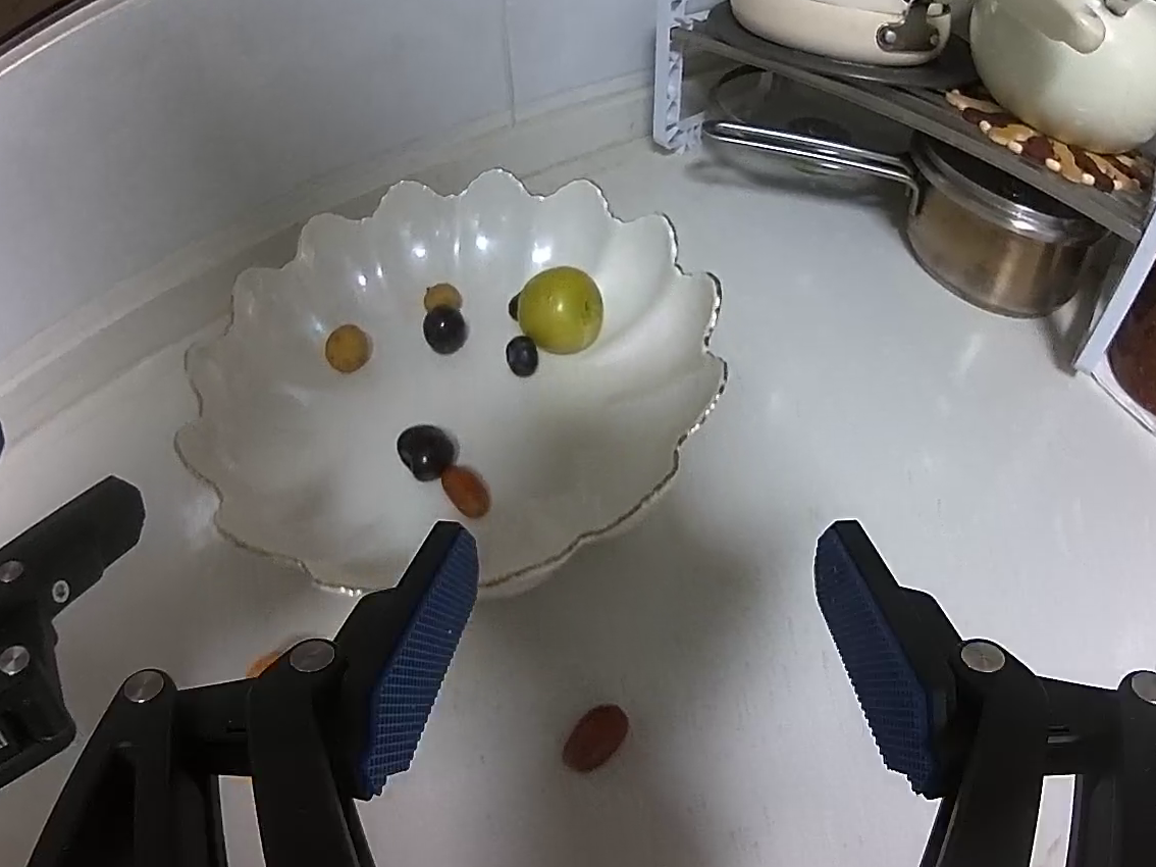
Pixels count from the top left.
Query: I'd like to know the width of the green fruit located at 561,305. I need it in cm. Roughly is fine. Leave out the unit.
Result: 5
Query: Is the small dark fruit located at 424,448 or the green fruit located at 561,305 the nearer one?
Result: small dark fruit
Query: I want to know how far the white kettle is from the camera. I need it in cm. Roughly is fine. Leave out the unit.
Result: 24
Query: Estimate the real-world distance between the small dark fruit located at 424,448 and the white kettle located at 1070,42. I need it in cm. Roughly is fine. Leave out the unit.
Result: 39
